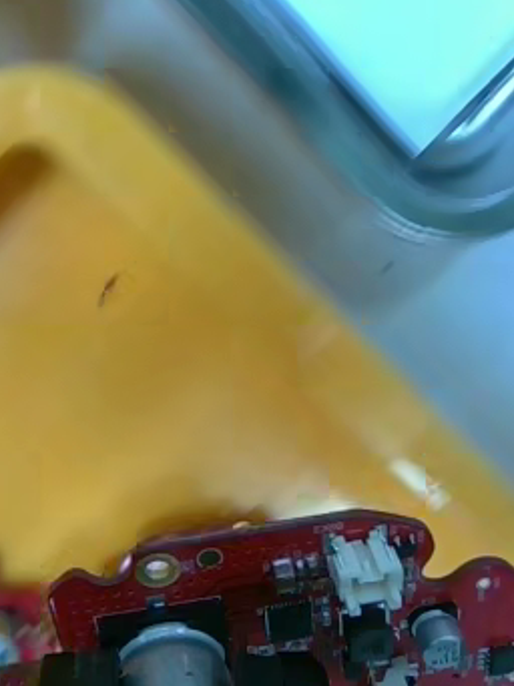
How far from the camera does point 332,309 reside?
17.1 centimetres

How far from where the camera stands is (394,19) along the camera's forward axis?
217mm

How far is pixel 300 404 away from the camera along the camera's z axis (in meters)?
0.252

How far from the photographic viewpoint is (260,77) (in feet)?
0.634

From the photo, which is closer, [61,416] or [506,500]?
[506,500]

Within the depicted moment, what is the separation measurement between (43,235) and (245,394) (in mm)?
78

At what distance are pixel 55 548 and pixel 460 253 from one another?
6.18 inches

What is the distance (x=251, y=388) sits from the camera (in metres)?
0.246

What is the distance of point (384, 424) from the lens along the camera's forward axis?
0.186 metres

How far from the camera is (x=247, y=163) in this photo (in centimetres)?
22.5

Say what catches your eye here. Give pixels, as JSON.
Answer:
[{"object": "red board", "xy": [460, 668]}]

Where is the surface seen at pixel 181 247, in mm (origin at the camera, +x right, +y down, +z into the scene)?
(-16, -20, 160)

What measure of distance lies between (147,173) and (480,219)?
0.330ft

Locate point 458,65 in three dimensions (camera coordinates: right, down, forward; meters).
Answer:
(0.056, -0.078, 0.224)

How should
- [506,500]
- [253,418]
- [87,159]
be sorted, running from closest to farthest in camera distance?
[87,159]
[506,500]
[253,418]

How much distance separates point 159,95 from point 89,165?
0.071m

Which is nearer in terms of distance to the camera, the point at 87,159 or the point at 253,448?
the point at 87,159

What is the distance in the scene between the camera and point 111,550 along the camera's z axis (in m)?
0.254
